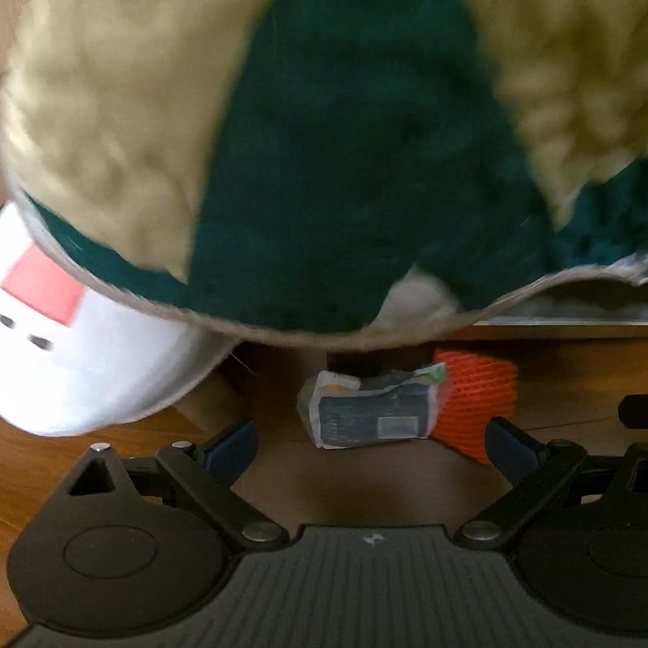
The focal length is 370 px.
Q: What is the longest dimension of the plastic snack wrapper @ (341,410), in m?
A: 0.119 m
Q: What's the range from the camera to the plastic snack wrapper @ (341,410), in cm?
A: 27.4 cm
